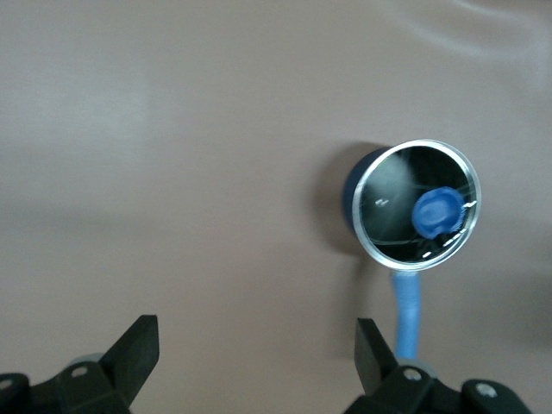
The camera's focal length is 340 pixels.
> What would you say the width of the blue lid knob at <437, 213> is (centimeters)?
Probably around 6.3 centimeters.
